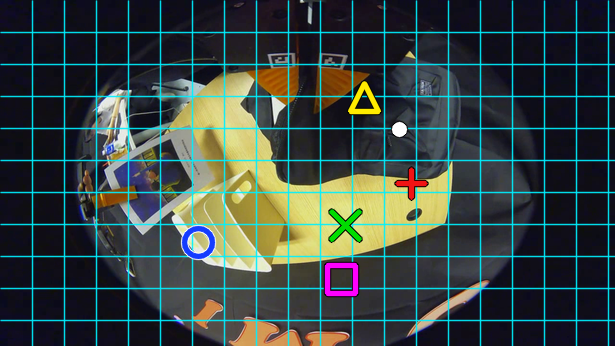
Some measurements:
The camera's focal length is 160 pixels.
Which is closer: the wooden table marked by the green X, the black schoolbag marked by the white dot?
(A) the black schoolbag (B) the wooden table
A
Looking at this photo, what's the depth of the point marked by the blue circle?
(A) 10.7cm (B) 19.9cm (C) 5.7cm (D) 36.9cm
D
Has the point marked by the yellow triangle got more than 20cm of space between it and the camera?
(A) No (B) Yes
B
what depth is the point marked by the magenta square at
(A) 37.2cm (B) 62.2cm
A
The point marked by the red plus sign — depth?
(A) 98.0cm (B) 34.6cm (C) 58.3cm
B
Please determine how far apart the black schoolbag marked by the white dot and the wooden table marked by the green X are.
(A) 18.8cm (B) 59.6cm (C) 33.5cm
C
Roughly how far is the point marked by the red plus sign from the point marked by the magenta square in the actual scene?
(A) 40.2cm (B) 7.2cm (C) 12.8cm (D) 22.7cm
A
